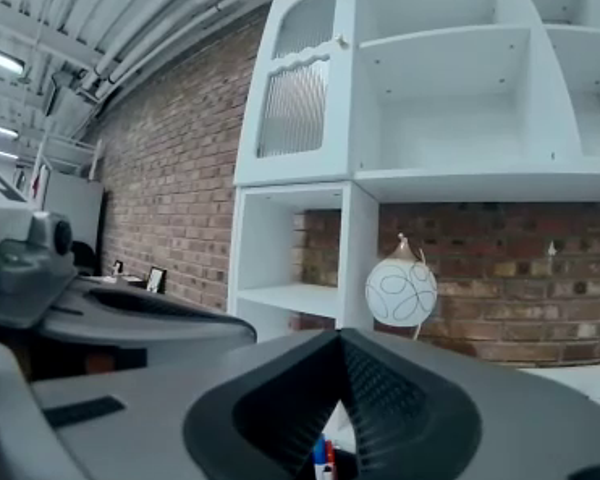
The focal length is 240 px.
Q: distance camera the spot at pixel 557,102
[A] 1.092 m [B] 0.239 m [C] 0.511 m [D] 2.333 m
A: B
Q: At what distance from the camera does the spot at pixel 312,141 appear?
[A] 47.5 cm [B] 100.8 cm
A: A
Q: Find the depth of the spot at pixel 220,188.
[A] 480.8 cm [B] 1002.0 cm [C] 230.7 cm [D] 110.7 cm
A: D
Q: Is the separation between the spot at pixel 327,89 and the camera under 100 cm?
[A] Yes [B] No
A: A
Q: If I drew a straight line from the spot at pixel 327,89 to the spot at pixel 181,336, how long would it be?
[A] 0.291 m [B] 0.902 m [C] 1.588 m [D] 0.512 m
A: D
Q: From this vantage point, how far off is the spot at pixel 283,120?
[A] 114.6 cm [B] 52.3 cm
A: B
